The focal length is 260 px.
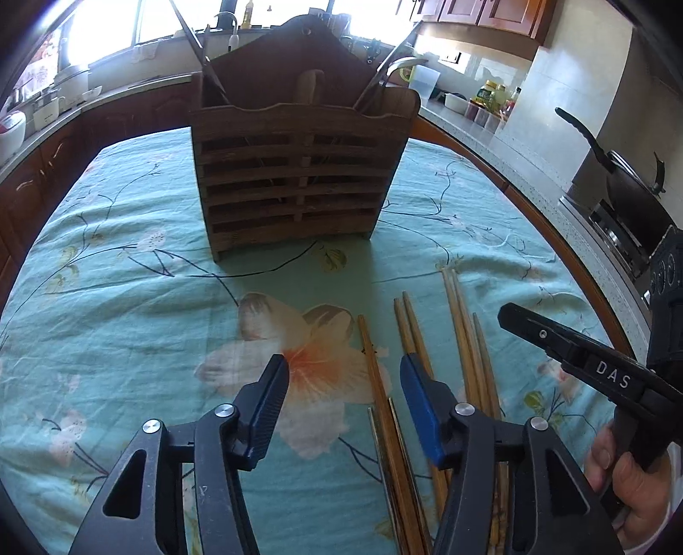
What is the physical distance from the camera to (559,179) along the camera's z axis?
555 millimetres

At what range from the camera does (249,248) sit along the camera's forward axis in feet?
0.66

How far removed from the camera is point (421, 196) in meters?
0.32

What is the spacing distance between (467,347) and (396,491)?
0.12m

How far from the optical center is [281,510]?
0.10 metres

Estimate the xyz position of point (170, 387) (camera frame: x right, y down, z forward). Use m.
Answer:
(-0.102, 0.056, 0.123)

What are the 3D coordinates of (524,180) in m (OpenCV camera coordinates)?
(0.355, -0.221, 0.400)

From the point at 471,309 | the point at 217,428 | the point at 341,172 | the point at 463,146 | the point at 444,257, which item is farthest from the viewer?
the point at 463,146

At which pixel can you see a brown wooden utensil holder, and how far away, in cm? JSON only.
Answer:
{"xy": [294, 171], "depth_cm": 15.6}

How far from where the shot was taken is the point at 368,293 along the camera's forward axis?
7.81 inches

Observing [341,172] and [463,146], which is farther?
[463,146]

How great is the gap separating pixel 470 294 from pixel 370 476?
0.17 meters

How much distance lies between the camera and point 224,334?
0.15 meters

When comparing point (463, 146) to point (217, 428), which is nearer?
point (217, 428)

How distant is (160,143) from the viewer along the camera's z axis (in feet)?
0.98

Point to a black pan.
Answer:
[627, 179]

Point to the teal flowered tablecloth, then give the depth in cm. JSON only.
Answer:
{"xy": [128, 265], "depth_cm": 16.4}

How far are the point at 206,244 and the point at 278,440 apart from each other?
0.16m

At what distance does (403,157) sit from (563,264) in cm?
32.6

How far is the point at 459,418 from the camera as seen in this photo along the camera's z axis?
7.0 cm
